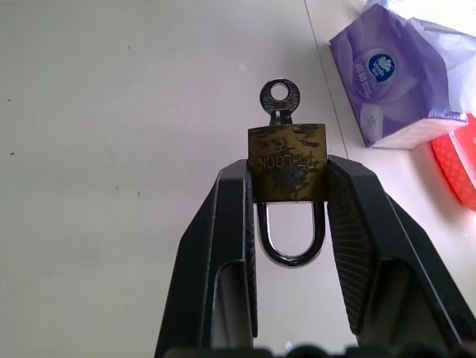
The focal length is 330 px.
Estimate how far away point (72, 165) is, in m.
0.15
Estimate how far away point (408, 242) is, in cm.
6.3
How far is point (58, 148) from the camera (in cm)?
15.1
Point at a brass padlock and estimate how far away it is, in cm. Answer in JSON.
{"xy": [287, 163], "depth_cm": 9.3}
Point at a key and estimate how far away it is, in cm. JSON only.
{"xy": [278, 99], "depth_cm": 11.1}
